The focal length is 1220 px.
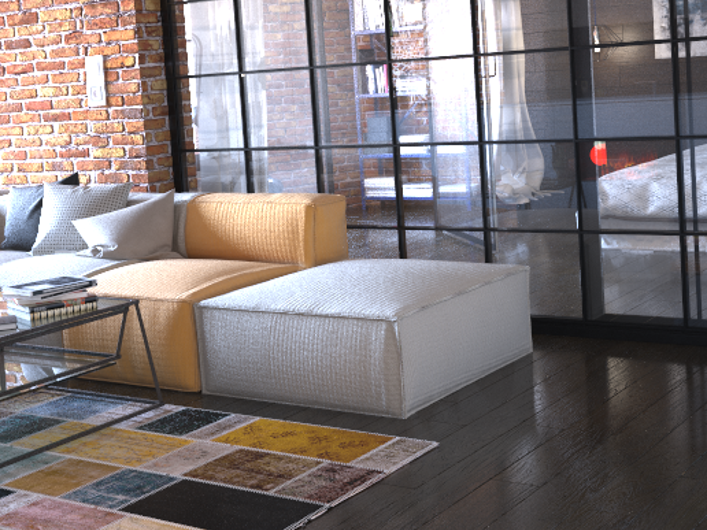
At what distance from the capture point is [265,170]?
588 cm

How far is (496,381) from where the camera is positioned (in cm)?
450

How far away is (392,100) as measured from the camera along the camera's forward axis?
5416 mm

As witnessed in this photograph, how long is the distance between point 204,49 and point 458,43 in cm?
142

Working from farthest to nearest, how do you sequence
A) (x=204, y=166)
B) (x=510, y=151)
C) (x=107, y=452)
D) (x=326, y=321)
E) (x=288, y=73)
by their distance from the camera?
(x=204, y=166)
(x=288, y=73)
(x=510, y=151)
(x=326, y=321)
(x=107, y=452)

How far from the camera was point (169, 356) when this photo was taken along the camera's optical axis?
4552 mm

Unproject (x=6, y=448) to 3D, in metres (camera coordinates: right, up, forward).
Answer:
(-1.14, -0.60, 3.97)

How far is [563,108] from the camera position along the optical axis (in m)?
4.99

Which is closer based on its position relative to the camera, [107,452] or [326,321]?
[107,452]

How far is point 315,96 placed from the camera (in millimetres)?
5645

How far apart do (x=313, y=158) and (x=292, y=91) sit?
1.10 feet

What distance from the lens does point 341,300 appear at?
426cm

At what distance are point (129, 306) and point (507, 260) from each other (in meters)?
1.76

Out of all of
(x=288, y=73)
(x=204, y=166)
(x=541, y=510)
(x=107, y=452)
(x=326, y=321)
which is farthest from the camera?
(x=204, y=166)

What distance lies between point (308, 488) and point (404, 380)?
742mm

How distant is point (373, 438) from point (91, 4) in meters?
3.20

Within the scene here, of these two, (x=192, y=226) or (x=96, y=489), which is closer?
(x=96, y=489)

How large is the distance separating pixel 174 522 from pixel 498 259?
242 cm

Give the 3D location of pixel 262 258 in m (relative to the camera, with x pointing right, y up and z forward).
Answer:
(-0.39, 0.03, 5.24)

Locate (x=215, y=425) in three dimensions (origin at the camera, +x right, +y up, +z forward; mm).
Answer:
(-463, -535, 4103)

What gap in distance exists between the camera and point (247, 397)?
175 inches

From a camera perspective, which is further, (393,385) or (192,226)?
(192,226)

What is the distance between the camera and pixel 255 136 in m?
5.88
